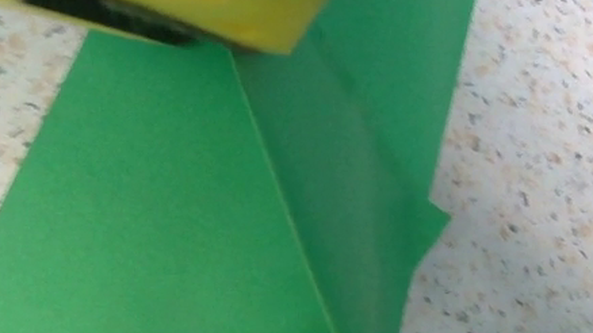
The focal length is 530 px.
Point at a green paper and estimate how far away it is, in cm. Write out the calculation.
Pixel: (215, 222)
Edges: (46, 121), (402, 301)
Apparent size = sqrt((402 - 46)^2 + (301 - 121)^2) = 399 px
Real size ≈ 10.0 cm
Depth = focal length * real size / apparent size = 530 * 10.0 / 399 = 13.3 cm
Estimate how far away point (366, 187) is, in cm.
13.7
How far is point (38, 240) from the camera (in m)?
0.121
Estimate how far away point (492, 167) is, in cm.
16.2
